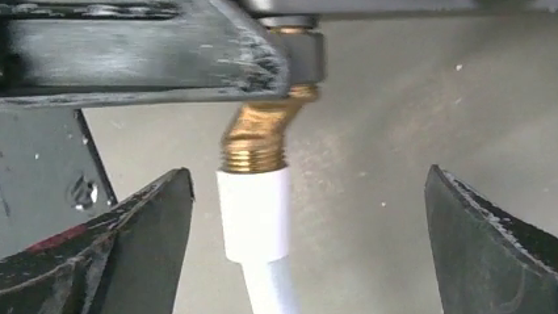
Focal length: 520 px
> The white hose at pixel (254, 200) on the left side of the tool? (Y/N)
Y
